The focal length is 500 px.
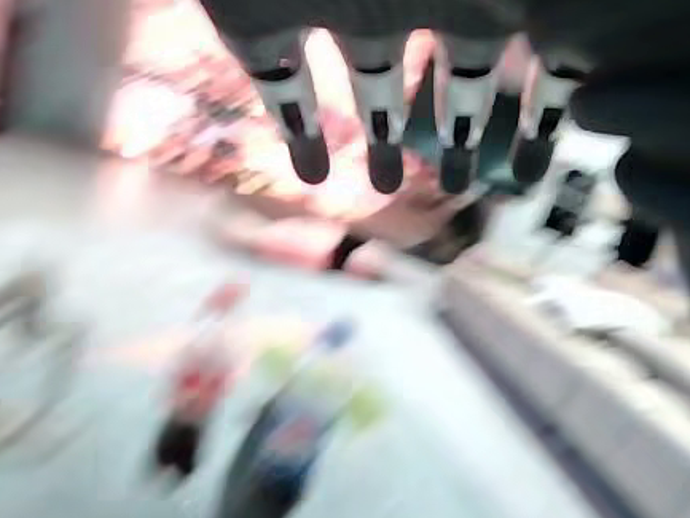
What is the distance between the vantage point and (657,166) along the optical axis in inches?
1.93

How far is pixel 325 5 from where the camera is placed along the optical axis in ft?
0.251

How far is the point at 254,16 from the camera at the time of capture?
79 millimetres

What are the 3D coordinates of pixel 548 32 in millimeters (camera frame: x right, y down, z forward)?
(22, -25, 54)

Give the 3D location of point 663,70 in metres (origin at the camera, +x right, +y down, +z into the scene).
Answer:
(0.029, -0.017, 0.043)

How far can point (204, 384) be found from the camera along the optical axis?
463mm

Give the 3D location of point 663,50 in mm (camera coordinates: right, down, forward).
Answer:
(29, -19, 43)

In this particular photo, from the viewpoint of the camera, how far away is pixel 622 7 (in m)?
0.043

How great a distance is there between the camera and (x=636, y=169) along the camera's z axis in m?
0.052

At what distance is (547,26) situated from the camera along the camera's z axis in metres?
0.053

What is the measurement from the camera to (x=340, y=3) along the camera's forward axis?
0.075 metres

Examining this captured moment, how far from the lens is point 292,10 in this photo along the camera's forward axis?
0.078m
